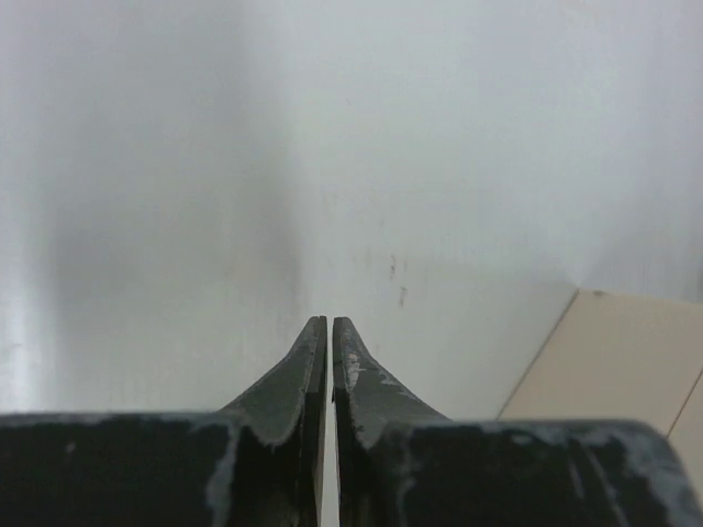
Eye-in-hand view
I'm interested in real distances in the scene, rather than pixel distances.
- how far away is the spot at <280, 347> from the spot at <135, 329>
- around 0.06m
- closer to camera: the spot at <125, 45> or the spot at <645, 136>?
- the spot at <125, 45>
- Is the spot at <198, 248> or is the spot at <409, 176> the farther one from the camera?
- the spot at <409, 176>
